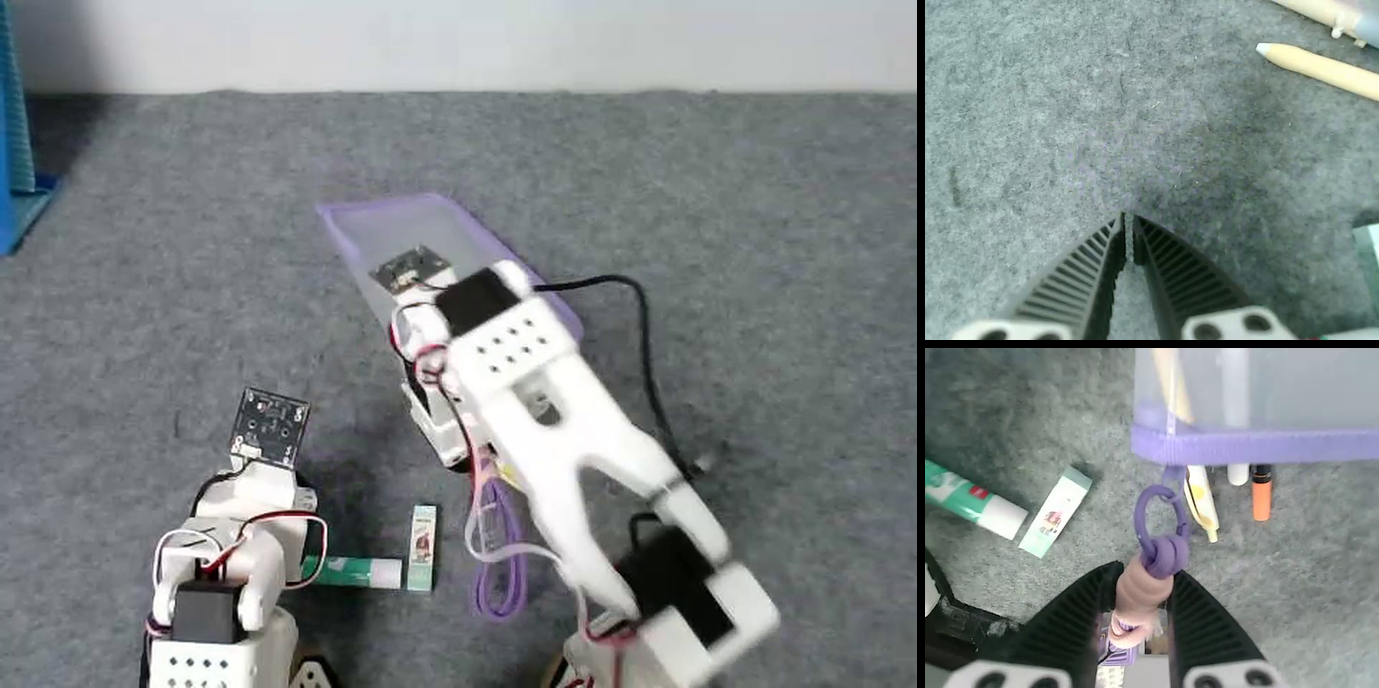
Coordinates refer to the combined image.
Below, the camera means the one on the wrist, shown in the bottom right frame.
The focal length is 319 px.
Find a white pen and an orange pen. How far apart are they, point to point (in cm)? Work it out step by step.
White pen: pixel (1237, 476), depth ≈ 18.3 cm
Orange pen: pixel (1262, 493), depth ≈ 18.6 cm
Gap in the image plane ≈ 1.8 cm
Depth gap = 18.6 − 18.3 = 0.3 cm
Total distance = √(gap in the image plane² + depth gap²) = √(1.8² + 0.3²) = 1.8 cm
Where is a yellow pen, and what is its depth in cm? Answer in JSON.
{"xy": [1200, 500], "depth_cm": 18.9}
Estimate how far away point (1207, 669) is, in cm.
7.6
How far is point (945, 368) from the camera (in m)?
0.161
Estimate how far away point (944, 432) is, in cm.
17.8
